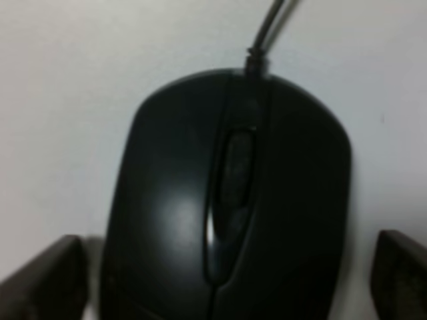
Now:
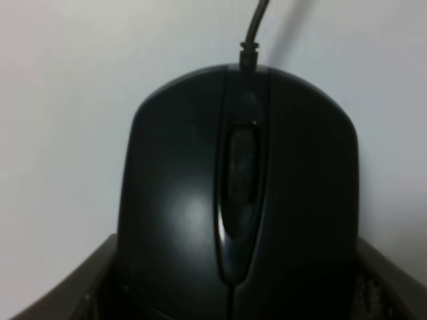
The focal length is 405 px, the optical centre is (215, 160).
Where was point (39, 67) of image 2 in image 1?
[31, 70]
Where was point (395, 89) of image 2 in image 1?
out of view
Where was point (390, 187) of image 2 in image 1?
out of view
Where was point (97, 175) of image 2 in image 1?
[96, 194]
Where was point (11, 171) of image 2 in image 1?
out of view
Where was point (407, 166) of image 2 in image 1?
out of view
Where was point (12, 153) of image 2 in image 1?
[0, 167]
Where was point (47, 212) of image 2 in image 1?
[39, 235]
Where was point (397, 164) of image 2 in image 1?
out of view
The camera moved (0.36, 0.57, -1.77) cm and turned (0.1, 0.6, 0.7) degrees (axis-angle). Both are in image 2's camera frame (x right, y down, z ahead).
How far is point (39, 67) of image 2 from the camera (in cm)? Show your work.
Match in image 1: (31, 70)
Lens distortion: small
Corrected for the turn = (31, 70) rotated by (-0.1, -0.6, -0.7) degrees = (25, 73)
Disparity in x = 25 − 39 = -14 px
Pixels from centre = 25 − 215 = -190 px
Depth = (focal length × move right − pixels from centre × move ahead) / disparity = (405 × 0.36 − (-190) × (-1.77)) / (-14) = (145.8 − 336.3) / (-14) = -190.5 / (-14) = 13.6 cm
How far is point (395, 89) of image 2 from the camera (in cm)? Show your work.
Match in image 1: out of view, so can't triangulate
Depth ≈ 13.1 cm
